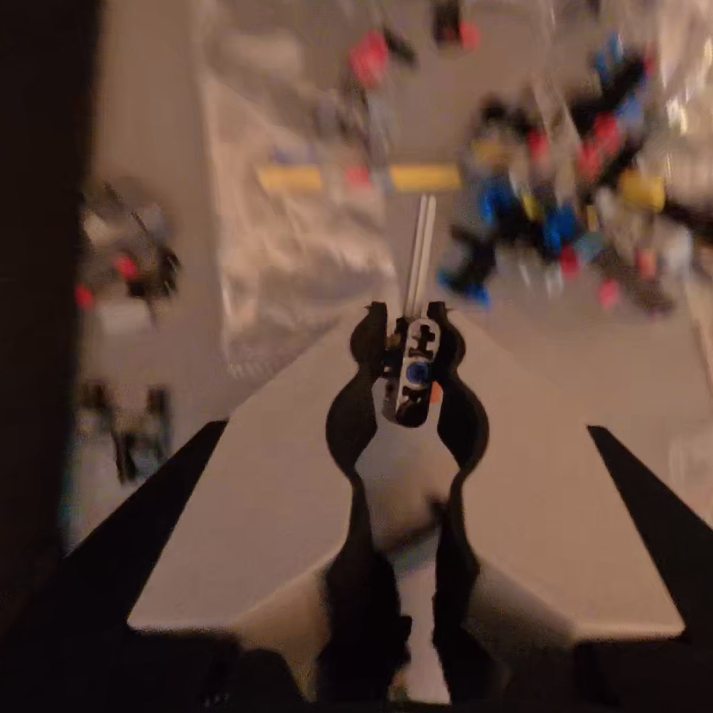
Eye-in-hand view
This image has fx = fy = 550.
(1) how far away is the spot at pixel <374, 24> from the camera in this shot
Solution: Approximately 212 millimeters
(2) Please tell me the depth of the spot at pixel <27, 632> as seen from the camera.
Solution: Approximately 65 millimeters
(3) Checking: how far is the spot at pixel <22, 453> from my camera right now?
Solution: Approximately 164 millimeters
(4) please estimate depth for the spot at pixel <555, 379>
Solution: Approximately 194 millimeters
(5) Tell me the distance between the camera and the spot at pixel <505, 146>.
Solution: Approximately 188 millimeters
